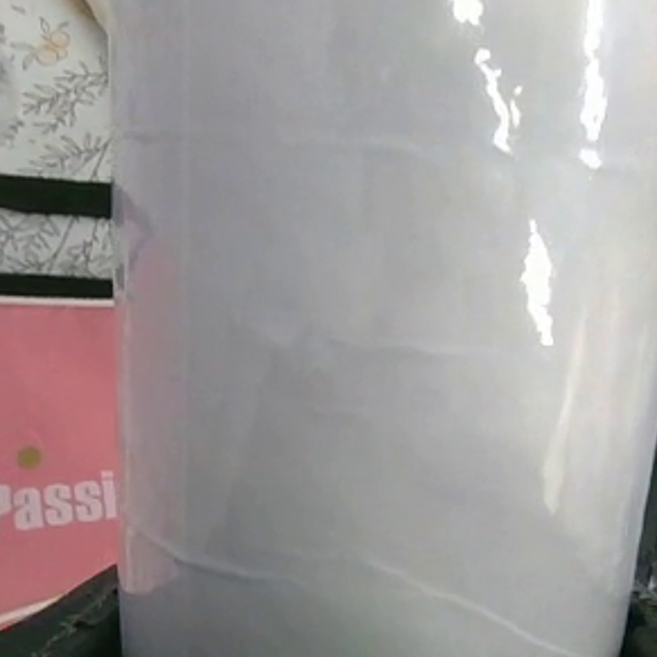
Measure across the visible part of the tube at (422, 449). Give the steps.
True size ≈ 5.5 cm
Edges: (125, 449), (651, 449)
Apparent size = 651 - 125 = 526 px
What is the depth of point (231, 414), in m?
0.080
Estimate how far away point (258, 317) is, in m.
0.077
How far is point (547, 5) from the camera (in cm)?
7.1
